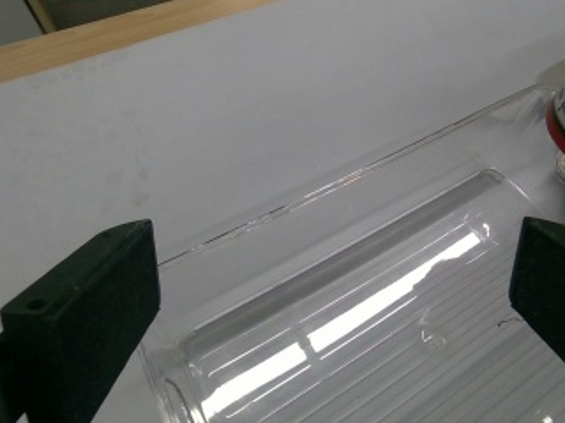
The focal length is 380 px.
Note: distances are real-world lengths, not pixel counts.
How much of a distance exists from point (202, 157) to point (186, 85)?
0.287 ft

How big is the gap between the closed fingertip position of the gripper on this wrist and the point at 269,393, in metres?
0.124

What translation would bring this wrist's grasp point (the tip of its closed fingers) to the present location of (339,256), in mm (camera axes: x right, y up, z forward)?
(24, -21, 129)

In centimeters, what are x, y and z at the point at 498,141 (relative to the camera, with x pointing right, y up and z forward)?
(17.1, 5.5, 29.6)

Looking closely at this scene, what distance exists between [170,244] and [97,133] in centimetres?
12.6

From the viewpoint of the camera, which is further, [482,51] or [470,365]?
[482,51]

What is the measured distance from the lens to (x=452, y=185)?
272 millimetres

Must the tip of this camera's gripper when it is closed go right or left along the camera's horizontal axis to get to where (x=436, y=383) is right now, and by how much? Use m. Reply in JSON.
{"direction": "right", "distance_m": 0.069}

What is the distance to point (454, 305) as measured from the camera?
222mm

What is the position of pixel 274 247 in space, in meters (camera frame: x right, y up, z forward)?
(-0.005, -0.023, 0.247)

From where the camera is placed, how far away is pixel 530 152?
0.951ft

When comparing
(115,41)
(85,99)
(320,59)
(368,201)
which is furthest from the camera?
(115,41)

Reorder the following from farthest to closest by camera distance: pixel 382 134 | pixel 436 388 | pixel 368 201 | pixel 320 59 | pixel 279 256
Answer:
1. pixel 320 59
2. pixel 382 134
3. pixel 368 201
4. pixel 279 256
5. pixel 436 388

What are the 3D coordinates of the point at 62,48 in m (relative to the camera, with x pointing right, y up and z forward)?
(-0.227, 0.169, 0.400)

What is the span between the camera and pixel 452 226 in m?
0.253

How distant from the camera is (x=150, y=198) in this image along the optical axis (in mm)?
271

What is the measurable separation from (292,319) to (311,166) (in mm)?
117

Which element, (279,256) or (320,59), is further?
(320,59)

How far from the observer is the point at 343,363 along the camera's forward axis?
8.12 inches

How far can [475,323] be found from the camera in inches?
8.52

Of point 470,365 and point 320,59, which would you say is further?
point 320,59

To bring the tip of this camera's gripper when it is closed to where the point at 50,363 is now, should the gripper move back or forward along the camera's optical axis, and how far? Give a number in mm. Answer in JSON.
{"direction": "back", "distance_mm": 51}

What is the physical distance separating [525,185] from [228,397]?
24.5 centimetres

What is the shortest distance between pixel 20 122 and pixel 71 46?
0.131 metres

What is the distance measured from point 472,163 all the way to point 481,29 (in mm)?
191

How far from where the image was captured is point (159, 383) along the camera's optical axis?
203mm

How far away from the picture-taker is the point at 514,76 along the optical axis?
342mm
